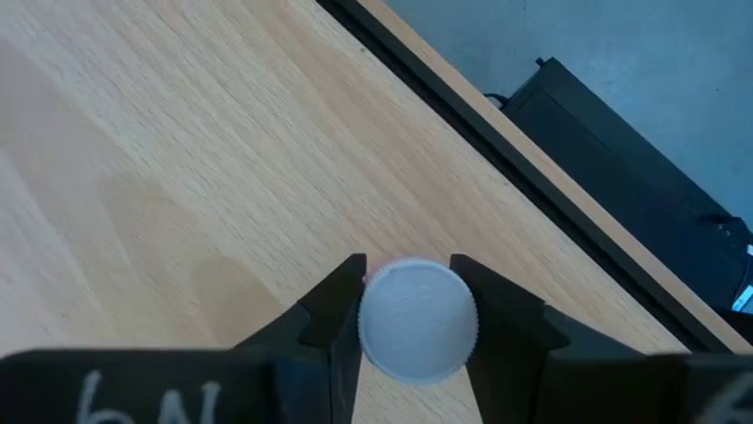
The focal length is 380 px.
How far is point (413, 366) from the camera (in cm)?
8.4
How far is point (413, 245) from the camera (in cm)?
14.2
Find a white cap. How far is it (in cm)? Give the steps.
Pixel: (417, 311)
Edges: (418, 259), (418, 383)
Apparent size = 383 - 259 = 124 px
True size ≈ 2.7 cm
Depth = focal length · true size / apparent size = 380 · 2.7 / 124 = 8.3 cm
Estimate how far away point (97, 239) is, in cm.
14.2
